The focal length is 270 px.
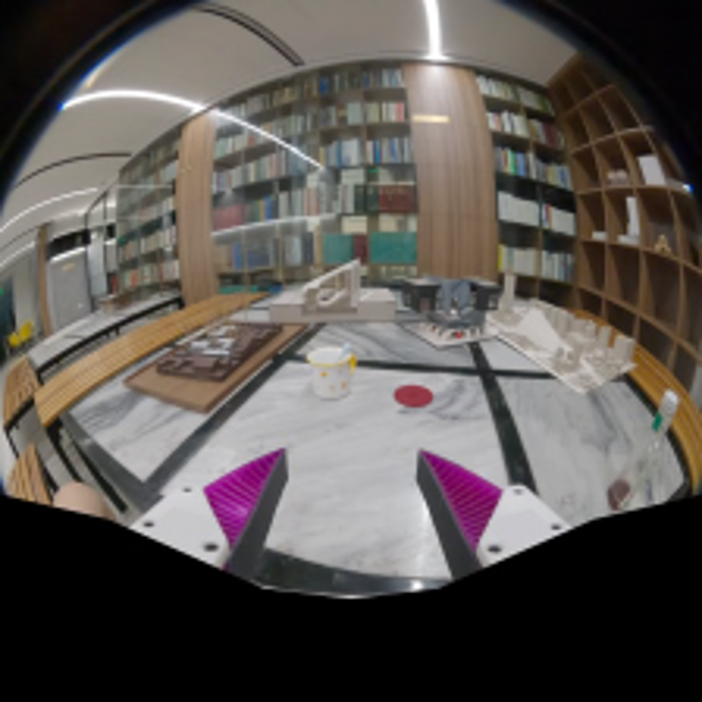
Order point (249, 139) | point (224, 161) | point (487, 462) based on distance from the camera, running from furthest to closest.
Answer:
1. point (224, 161)
2. point (249, 139)
3. point (487, 462)

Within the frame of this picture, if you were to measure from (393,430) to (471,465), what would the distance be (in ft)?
0.537

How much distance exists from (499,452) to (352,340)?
636 mm

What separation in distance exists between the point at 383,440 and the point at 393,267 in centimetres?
224.0

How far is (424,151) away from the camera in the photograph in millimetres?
1930

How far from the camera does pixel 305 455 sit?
17.37 inches

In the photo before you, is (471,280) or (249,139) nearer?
(471,280)

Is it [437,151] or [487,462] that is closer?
[487,462]

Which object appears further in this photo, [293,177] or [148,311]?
[293,177]

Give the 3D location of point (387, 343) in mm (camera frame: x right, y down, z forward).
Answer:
(120, -24, 919)

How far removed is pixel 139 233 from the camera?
2.955m

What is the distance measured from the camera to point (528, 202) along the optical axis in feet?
6.097

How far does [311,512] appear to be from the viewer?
33.1 cm

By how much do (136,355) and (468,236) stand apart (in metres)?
2.548

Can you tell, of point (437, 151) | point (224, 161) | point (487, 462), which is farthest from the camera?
point (224, 161)

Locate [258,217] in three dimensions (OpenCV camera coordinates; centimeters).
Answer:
(-97.8, -139.7, 253.5)

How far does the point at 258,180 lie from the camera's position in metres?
2.360

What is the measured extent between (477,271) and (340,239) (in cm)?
131.7

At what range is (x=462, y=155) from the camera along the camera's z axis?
184.9 centimetres

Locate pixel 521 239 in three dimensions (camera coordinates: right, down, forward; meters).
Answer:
(1.776, -1.152, 2.273)

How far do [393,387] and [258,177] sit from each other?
2776 millimetres

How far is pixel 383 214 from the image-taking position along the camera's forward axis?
7.502ft

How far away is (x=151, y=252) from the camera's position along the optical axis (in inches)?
118.81
